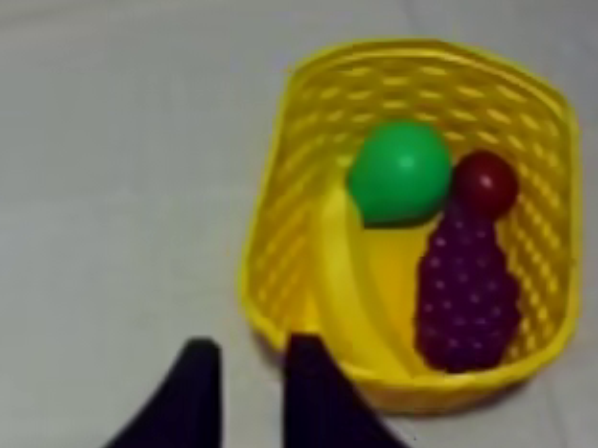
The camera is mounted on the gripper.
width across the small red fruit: 4.5 cm.
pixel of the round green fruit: (401,173)
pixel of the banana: (349,278)
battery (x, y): No battery in view.
